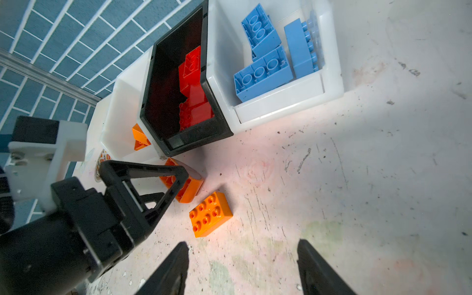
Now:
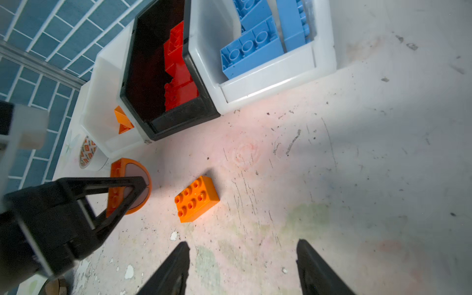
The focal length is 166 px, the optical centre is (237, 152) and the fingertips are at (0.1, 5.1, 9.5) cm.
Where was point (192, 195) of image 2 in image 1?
[207, 211]
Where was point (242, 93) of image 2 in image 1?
[254, 114]
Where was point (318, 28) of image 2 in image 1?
[326, 58]
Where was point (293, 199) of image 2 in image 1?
[306, 216]
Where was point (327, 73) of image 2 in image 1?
[334, 97]
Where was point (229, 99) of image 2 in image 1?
[243, 120]
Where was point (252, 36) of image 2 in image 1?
[264, 63]
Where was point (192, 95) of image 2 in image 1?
[206, 115]
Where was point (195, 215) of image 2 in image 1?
[208, 230]
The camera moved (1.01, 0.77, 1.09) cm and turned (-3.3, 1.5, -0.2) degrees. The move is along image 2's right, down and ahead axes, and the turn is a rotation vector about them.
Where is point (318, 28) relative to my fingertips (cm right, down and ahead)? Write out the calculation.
In image 1: (326, 58)
Lens distortion: small, but non-square pixels can throw off triangulation
Estimated depth ≈ 13.4 cm
Right of the camera ≈ 6.5 cm
Down from the camera ≈ -9.4 cm
From the fingertips = (right, down, depth) - fingertips = (6.5, -9.4, 13.4) - (0.1, 5.1, 9.5) = (6.4, -14.5, 3.9) cm
Between the fingers? no
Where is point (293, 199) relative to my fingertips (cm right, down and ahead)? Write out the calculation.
In image 1: (306, 216)
Lens distortion: small
Without the rotation = (306, 216) rotated by (3.3, -1.5, 0.2) degrees = (299, 205)
Disparity in x = 299 - 293 = 6 px, too small to triangulate
Estimated depth ≈ 16.0 cm
Right of the camera ≈ 5.4 cm
Down from the camera ≈ 4.2 cm
From the fingertips = (right, down, depth) - fingertips = (5.4, 4.2, 16.0) - (0.1, 5.1, 9.5) = (5.3, -0.9, 6.5) cm
Between the fingers? no
